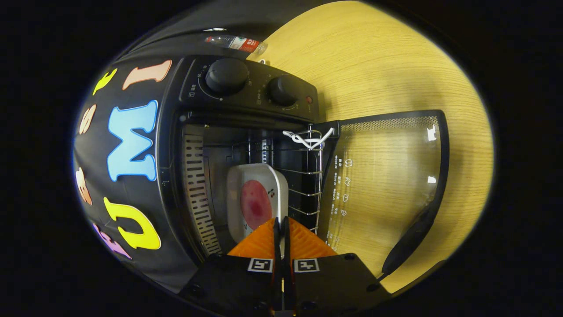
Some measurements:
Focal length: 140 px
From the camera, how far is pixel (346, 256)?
2.4 in
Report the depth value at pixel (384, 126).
4.0 in
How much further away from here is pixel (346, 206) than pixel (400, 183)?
2.1 in
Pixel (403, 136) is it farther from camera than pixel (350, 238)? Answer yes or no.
no
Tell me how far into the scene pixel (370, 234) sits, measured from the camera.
5.6 in
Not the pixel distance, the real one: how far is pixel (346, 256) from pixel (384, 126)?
4.7 in
